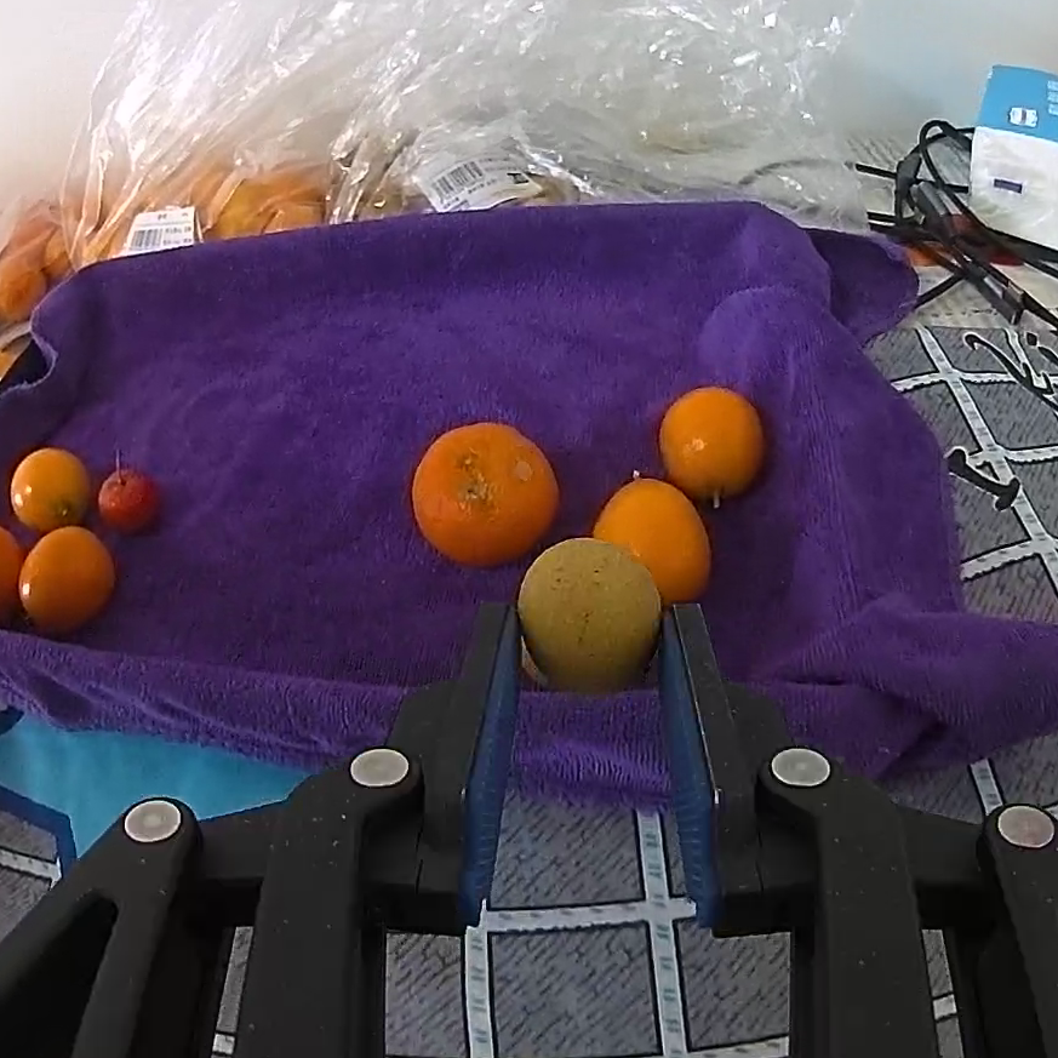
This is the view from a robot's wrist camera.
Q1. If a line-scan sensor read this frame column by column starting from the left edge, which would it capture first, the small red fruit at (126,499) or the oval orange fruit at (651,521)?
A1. The small red fruit.

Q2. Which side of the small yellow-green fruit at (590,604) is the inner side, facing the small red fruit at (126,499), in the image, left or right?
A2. Left.

